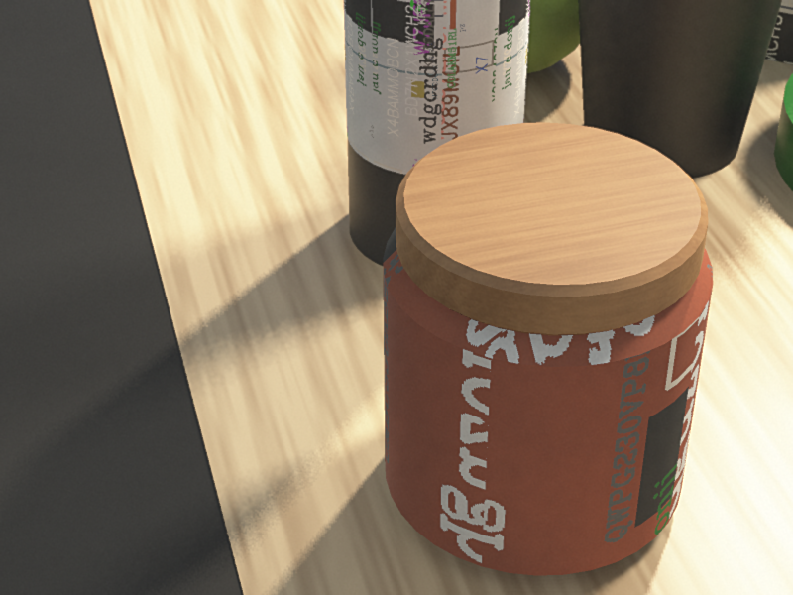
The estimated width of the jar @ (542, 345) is 8 cm.
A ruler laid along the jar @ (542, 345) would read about 12 cm.
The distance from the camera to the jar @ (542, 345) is 36 cm.
